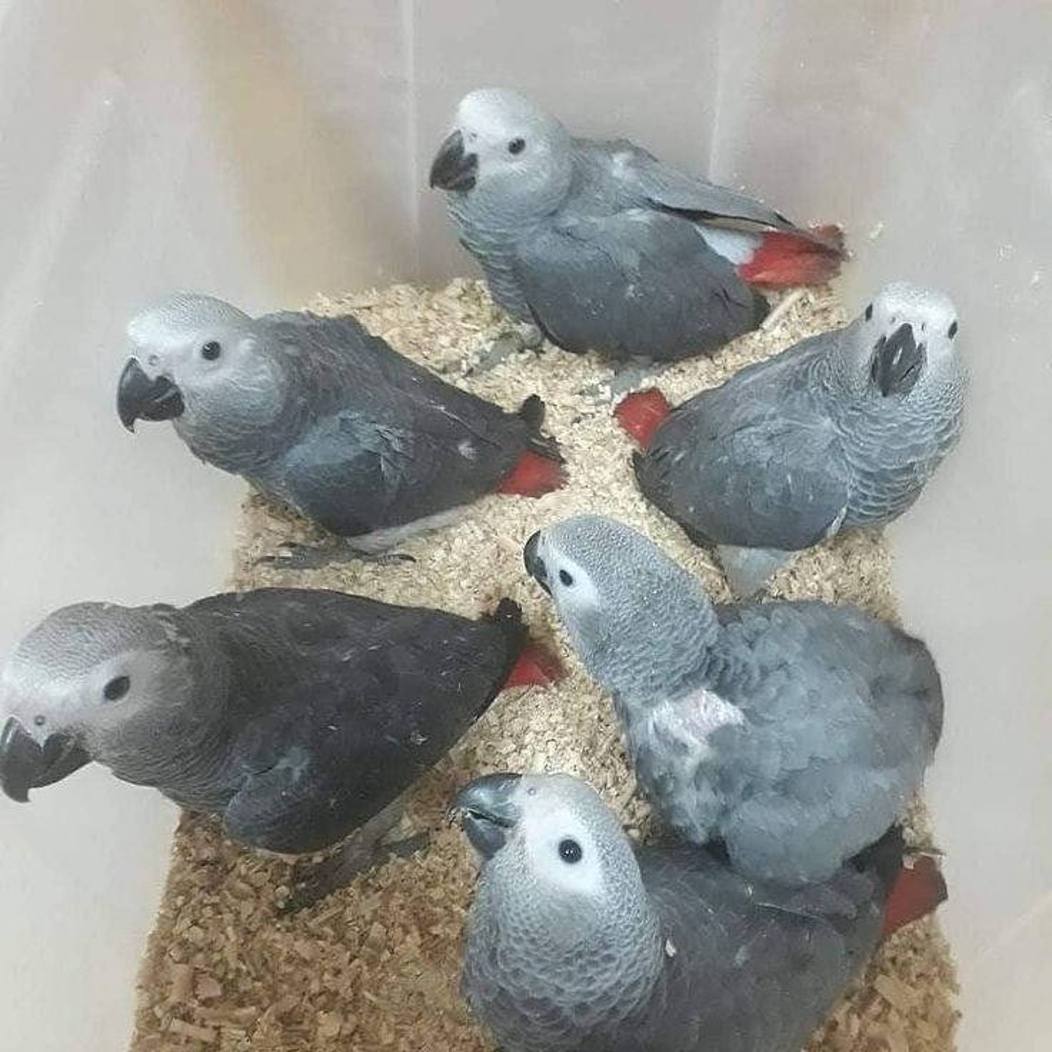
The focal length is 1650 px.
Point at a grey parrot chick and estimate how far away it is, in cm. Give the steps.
Pixel: (651, 934)
Opposite edges: (470, 908), (861, 964)
Size in pixels = √((861 - 470)² + (964 - 908)²) = 395 px
Real size ≈ 19.0 cm
Distance = focal length · real size / size in pixels = 1650 · 19.0 / 395 = 79.4 cm
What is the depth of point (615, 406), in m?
1.10
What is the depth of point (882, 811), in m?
0.88
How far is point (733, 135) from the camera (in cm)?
109.0
